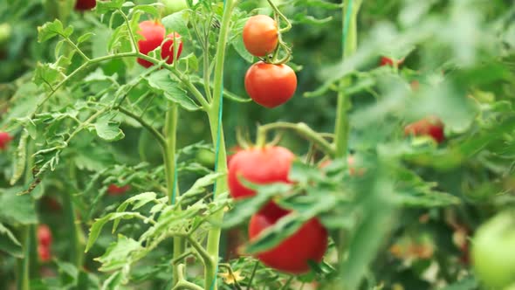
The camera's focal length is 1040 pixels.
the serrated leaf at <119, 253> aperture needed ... 2.5 cm
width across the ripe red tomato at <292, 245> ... 7.2 cm
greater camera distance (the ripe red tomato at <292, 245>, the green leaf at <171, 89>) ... the green leaf
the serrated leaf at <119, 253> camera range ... 102.9 cm
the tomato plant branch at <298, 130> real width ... 0.9 cm
